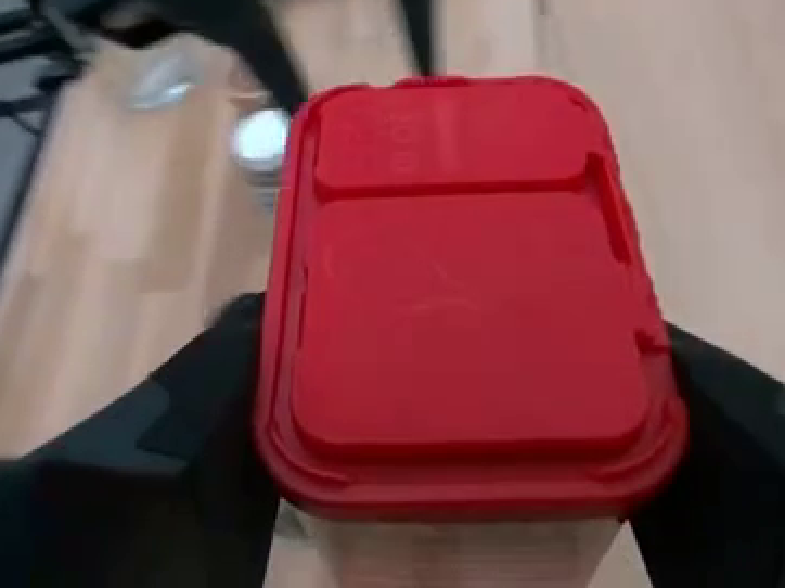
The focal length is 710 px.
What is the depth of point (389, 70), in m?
0.644
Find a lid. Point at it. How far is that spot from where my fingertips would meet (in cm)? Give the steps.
Where the fingertips would meet: pixel (449, 323), depth ≈ 10.9 cm
Lid: pixel (454, 272), depth ≈ 8.2 cm
Ahead = object depth - fingertip depth = 8.2 - 10.9 = -2.7 cm
Right of the fingertips ≈ -0.2 cm
Down from the fingertips ≈ -1.1 cm
Straight-line distance = √(ahead² + right² + down²) = √((-2.7)² + (-0.2)² + (-1.1)²) = 2.9 cm
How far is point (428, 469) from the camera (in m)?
0.072
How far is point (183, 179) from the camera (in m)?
0.625
